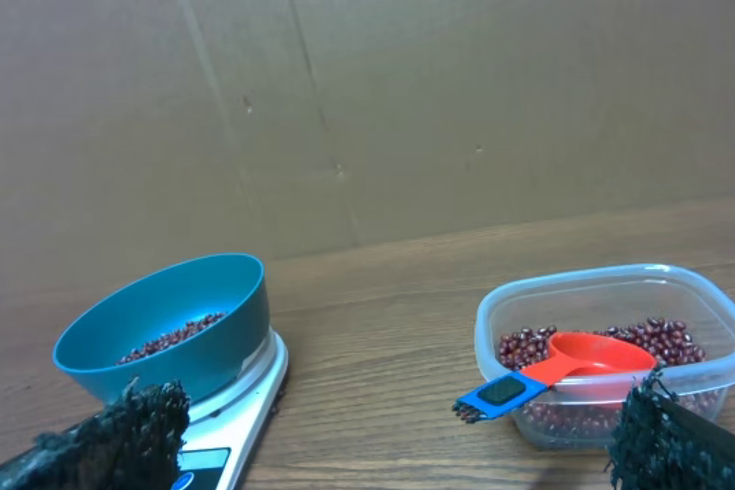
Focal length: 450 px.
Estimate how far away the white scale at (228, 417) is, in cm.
36.0
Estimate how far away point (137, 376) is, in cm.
30.2
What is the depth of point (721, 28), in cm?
49.0
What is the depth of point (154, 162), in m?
0.645
